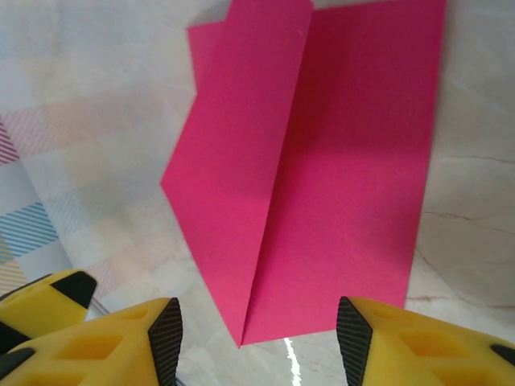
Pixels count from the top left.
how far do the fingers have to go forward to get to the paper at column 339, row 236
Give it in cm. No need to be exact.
Around 3 centimetres
